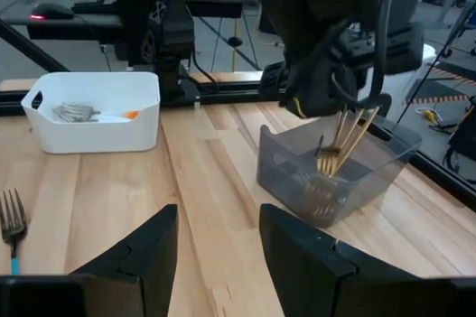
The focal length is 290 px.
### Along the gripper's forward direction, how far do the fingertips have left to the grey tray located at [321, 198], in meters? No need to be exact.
0.20

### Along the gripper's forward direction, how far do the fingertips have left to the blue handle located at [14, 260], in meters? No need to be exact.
0.15

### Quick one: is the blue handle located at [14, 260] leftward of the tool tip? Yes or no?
yes

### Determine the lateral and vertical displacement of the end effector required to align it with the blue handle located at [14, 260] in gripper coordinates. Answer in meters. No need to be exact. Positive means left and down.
(0.20, 0.14)

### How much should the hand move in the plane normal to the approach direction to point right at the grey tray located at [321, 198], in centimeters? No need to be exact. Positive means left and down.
(-13, 10)

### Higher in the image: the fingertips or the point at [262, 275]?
the fingertips

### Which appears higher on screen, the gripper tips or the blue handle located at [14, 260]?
the gripper tips

